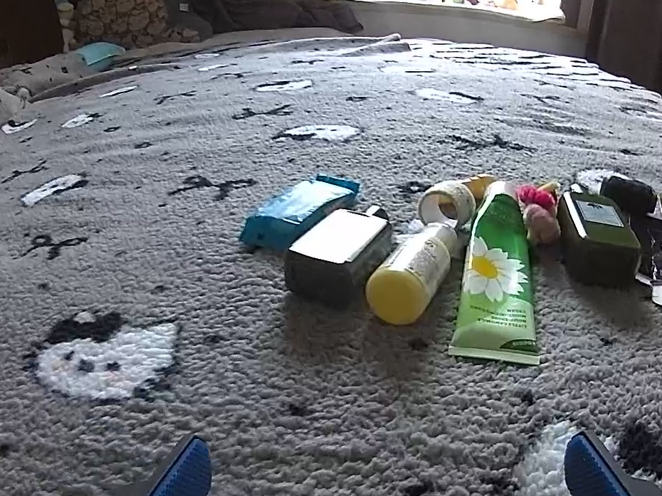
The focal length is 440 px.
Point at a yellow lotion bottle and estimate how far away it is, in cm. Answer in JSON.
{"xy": [400, 290], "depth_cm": 21.5}
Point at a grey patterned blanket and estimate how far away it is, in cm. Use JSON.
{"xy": [44, 300], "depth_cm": 22.5}
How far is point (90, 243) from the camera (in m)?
0.281
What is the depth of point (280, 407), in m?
0.184
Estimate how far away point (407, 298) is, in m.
0.216
